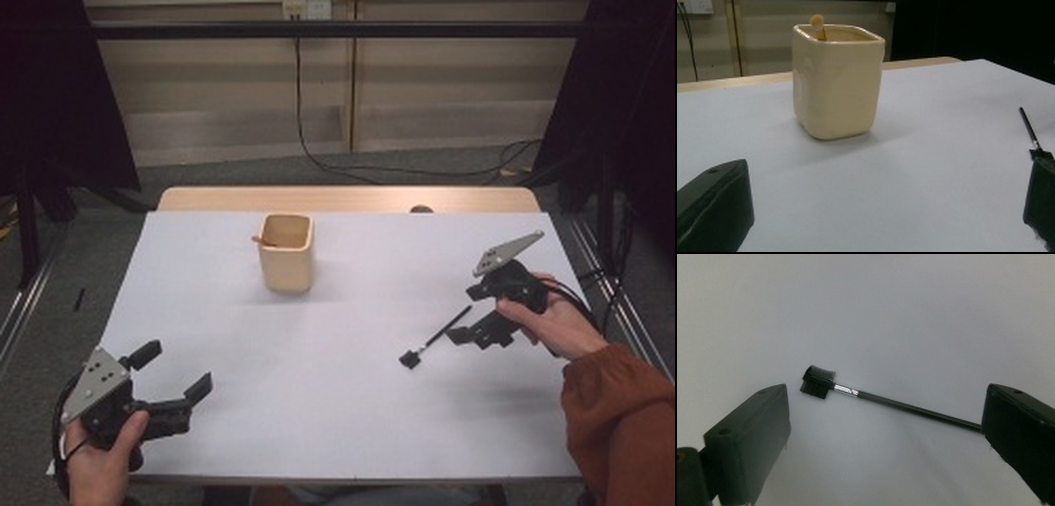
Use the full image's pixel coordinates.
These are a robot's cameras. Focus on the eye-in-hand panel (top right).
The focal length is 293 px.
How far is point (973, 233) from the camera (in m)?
0.236
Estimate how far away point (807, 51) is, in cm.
28.2
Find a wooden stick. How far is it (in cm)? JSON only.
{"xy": [819, 26], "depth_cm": 25.5}
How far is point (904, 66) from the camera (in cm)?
67.2
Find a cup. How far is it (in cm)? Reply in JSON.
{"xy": [838, 81], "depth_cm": 29.1}
